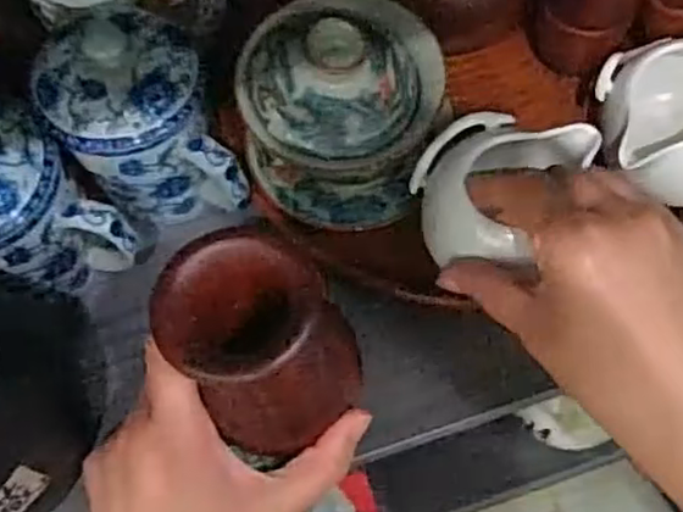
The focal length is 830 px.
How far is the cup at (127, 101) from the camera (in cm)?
41.8
